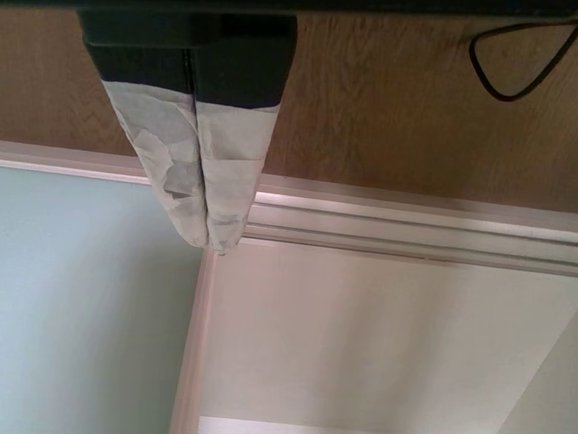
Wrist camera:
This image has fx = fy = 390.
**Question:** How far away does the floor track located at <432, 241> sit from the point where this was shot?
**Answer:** About 0.751 m

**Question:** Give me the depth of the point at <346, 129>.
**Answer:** About 0.714 m

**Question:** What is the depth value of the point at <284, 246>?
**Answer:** About 0.729 m

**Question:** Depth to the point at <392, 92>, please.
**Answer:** About 0.691 m

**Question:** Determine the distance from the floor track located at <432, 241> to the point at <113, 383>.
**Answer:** About 0.613 m

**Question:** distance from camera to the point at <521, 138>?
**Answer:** About 0.749 m

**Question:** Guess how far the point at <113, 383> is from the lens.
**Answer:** About 0.296 m

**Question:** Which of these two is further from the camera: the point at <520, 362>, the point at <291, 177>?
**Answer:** The point at <520, 362>

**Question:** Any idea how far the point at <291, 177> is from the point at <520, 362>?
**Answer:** About 0.636 m

